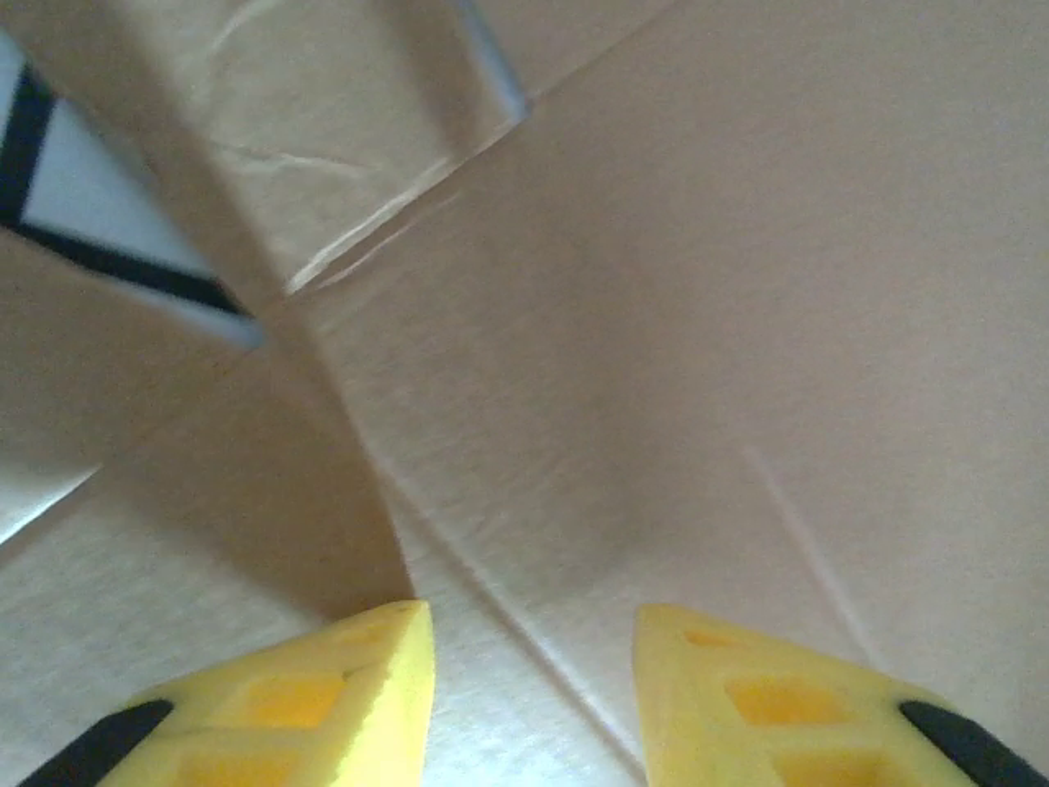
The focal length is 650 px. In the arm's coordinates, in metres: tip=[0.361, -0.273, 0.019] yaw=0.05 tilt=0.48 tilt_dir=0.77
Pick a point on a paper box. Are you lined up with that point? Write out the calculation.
Paper box: pixel (707, 328)
Spot straight below the gripper: (504, 599)
Error right in the picture ≈ 0.036 m
Error up in the picture ≈ 0.042 m
Picture right, in the arm's axes = (cos(yaw), sin(yaw)) = (cos(0.05), sin(0.05)) = (0.999, 0.050)
Picture up, in the arm's axes = (-sin(yaw), cos(yaw)) = (-0.050, 0.999)
Move = error right · picture right + error up · picture up = 0.036 · (0.999, 0.050) + 0.042 · (-0.050, 0.999) = (0.034, 0.044) m
Target = tip + move = (0.361, -0.273) + (0.034, 0.044) = (0.395, -0.229) m
Length of the move = √(0.034² + 0.044²) = 0.056 m
Lined up (within 0.02 m)? 0.056 ≥ 0.02, so no
